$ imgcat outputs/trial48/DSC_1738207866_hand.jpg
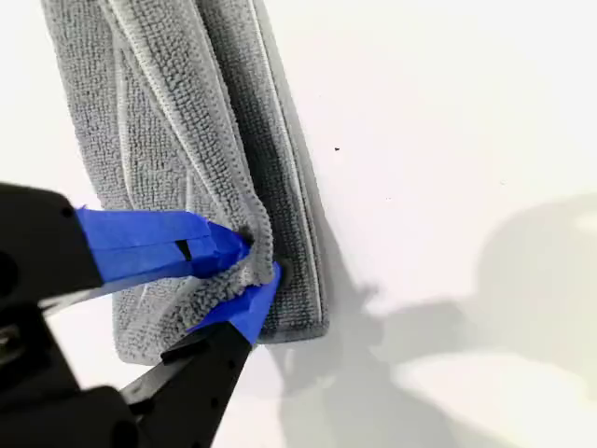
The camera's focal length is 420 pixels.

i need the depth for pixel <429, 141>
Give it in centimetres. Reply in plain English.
Somewhere near 12.6 centimeters.

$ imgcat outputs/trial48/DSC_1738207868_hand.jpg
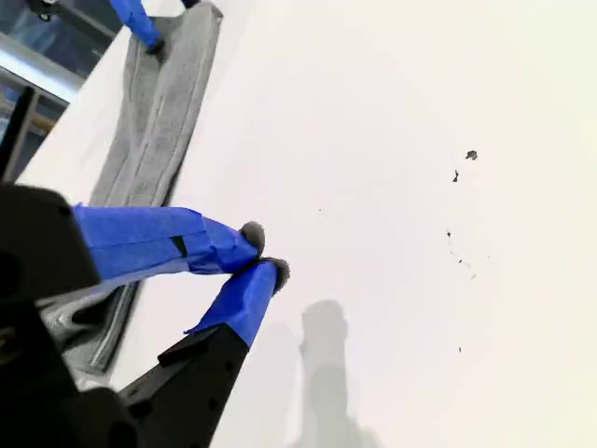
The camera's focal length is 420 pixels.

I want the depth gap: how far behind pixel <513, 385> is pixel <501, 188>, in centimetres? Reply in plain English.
That's about 2.5 centimeters.

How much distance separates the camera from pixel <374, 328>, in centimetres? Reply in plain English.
The depth is 15.6 centimeters.

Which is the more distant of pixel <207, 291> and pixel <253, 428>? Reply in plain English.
The more distant is pixel <207, 291>.

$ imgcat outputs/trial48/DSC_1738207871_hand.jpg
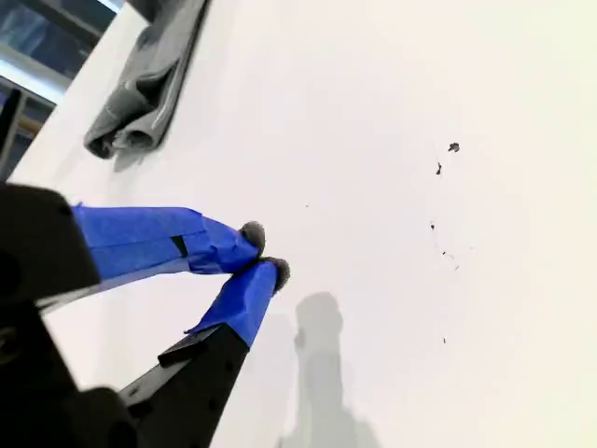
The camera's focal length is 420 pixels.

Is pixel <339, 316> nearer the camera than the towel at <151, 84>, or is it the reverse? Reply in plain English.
I'd say pixel <339, 316>.

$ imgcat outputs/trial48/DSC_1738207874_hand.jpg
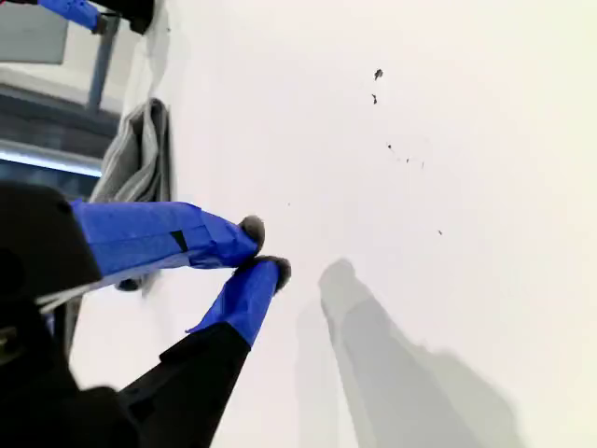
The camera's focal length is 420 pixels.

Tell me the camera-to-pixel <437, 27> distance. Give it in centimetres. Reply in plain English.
It's roughly 14.0 centimeters from the lens.

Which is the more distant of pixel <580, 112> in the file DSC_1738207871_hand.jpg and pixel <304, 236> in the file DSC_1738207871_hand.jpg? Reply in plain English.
It's pixel <304, 236> in the file DSC_1738207871_hand.jpg.

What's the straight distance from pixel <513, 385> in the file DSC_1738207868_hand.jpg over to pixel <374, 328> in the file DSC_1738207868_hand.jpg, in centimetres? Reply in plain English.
Close to 4.9 centimeters.

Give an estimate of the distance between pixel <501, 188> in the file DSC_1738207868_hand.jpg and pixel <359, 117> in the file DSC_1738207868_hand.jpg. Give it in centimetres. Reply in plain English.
I'd say 8.3 centimeters.

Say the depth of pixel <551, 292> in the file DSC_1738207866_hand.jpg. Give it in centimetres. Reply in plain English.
Roughly 11.6 centimeters from the viewpoint.

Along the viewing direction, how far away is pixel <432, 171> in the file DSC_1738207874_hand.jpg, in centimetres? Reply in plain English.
13.2 centimeters.

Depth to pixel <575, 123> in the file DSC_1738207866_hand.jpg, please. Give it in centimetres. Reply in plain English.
10.9 centimeters, roughly.

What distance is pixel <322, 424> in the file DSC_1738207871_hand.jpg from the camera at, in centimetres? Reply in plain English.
Roughly 15.2 centimeters from the viewpoint.

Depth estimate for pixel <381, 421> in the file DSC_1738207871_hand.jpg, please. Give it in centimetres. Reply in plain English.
13.9 centimeters or so.

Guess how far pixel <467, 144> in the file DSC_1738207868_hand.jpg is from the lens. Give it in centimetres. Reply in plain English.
16.1 centimeters from the camera.

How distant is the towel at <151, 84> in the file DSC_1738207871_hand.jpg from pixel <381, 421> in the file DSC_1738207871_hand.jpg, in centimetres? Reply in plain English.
~33.6 centimeters

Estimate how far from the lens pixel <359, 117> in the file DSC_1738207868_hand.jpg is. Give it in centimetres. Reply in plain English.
Close to 20.7 centimeters.

